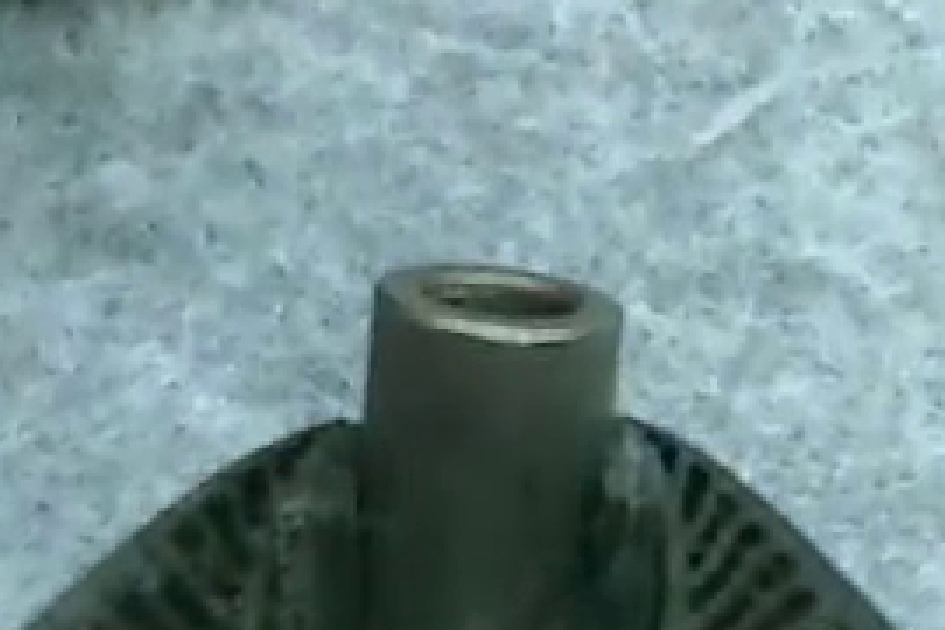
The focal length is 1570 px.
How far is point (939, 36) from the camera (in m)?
0.160
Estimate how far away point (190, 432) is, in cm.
15.2
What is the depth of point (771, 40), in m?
0.160
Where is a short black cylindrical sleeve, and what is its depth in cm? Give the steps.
Position in the image: (470, 533)
Edges: (366, 520), (589, 541)
Span in the image = sqrt((589 - 366)^2 + (541 - 520)^2) = 224 px
Actual span ≈ 1.6 cm
Depth = focal length * actual span / span in the image = 1570 * 1.6 / 224 = 11.2 cm
